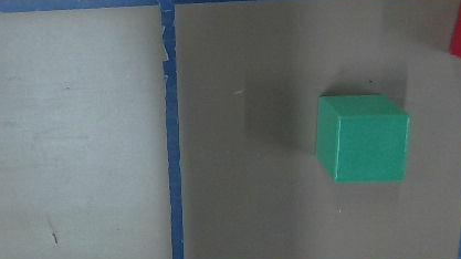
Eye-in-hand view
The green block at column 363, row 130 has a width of 6.3 centimetres.
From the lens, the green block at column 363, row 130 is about 34.8 centimetres away.
